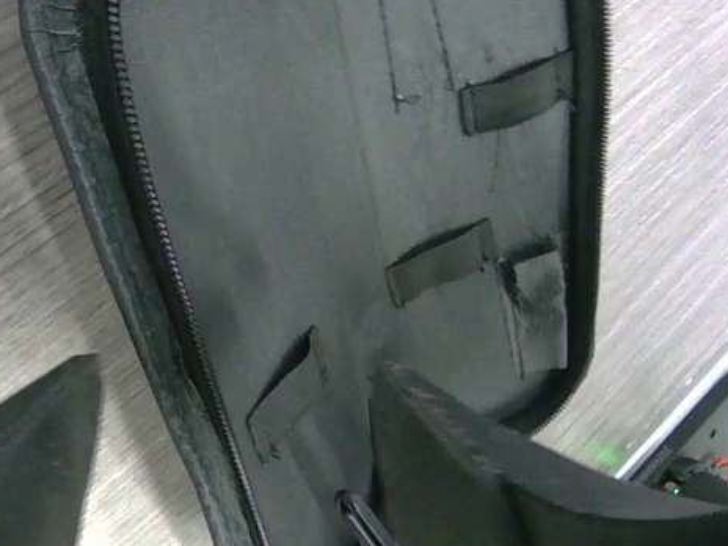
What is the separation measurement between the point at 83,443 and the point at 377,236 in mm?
124

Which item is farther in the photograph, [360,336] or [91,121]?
[360,336]

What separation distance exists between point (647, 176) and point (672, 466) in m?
0.173

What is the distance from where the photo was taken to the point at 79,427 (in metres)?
0.122

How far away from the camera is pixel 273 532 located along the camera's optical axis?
0.670 ft

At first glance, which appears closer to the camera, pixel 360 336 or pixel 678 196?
pixel 360 336

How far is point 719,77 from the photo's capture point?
35.3 cm

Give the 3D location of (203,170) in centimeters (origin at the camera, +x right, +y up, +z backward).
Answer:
(-4.3, 2.7, -17.7)

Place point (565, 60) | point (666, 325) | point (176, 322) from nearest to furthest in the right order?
point (176, 322), point (565, 60), point (666, 325)

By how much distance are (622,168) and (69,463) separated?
274mm

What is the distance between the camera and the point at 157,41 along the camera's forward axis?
0.163 meters

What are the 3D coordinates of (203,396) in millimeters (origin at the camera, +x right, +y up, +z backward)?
(-37, -28, -150)

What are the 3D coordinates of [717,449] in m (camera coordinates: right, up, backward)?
(0.207, -0.106, -0.442)

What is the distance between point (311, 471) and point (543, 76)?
16.3 cm

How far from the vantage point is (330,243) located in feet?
0.696

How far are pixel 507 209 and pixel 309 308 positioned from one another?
9.1 centimetres

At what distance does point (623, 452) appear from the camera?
15.34 inches

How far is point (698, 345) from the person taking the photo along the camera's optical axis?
0.413 m

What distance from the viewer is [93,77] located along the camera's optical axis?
0.118 m

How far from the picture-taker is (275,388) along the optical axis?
0.204 metres

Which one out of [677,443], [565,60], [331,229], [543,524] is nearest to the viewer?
[543,524]

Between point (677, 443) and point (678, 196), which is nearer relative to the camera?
point (678, 196)

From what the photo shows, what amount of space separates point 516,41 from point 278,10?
3.92 inches
